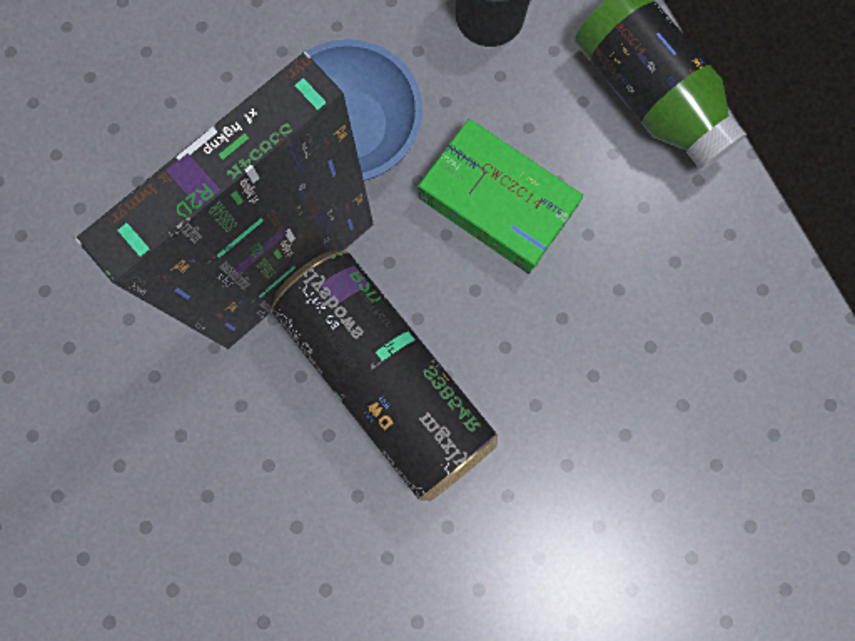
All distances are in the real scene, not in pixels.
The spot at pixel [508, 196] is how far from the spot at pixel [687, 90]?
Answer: 110 millimetres
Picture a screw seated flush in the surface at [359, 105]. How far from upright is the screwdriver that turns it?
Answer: 0°
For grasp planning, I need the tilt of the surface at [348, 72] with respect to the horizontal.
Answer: 41°
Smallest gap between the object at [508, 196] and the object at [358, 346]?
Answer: 55 millimetres
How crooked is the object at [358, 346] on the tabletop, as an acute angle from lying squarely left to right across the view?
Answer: 51°
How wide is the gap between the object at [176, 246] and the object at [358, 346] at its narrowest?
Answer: 4 millimetres
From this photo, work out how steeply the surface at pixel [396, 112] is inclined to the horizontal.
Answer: 39°
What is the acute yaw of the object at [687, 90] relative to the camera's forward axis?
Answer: 36°
